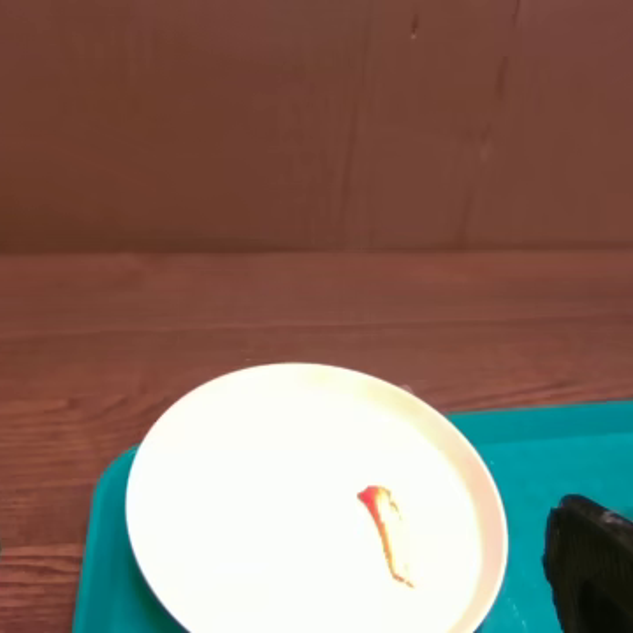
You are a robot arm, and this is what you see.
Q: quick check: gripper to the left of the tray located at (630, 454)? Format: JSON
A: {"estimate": true}
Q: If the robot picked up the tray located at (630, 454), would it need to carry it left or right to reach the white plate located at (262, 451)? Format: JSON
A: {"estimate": "left"}
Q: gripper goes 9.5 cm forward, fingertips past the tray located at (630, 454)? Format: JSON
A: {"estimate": false}
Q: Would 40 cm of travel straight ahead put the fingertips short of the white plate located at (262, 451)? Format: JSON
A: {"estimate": false}
